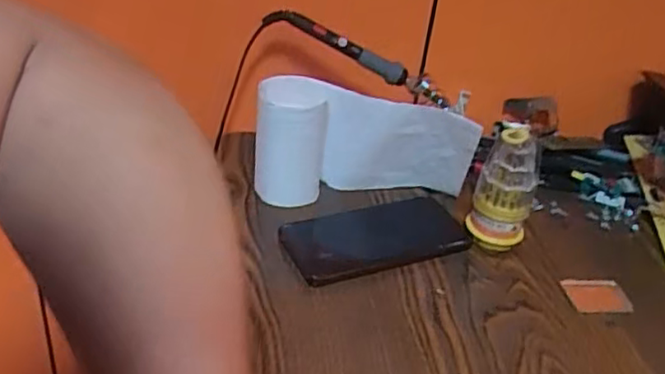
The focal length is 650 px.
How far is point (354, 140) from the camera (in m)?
0.575
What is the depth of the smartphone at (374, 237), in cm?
57.3
